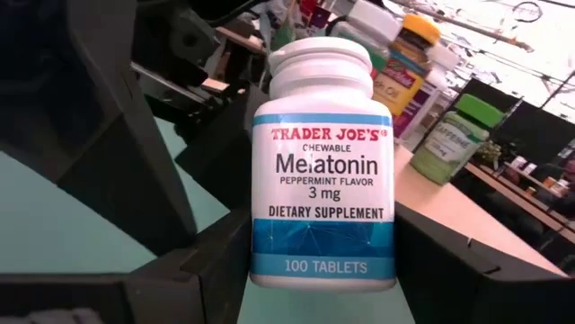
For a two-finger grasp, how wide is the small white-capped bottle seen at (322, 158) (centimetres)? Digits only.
4.5

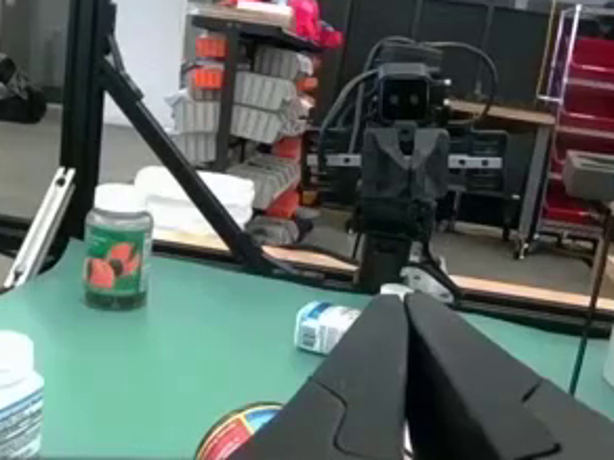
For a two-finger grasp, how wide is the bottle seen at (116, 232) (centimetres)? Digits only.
5.8

